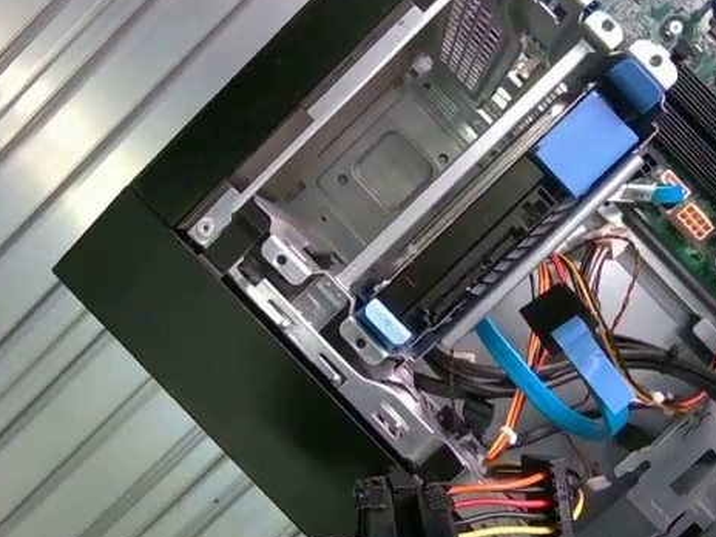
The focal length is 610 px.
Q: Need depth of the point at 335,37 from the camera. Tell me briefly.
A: Estimated at 174 mm.
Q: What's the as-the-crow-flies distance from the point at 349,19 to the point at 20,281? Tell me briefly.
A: approx 278 mm
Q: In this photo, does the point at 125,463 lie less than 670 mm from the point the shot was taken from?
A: yes
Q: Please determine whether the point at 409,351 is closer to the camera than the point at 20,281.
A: yes
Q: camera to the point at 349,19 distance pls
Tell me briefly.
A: Roughly 174 mm.
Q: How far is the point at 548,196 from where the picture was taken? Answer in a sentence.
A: I'd estimate 191 mm.
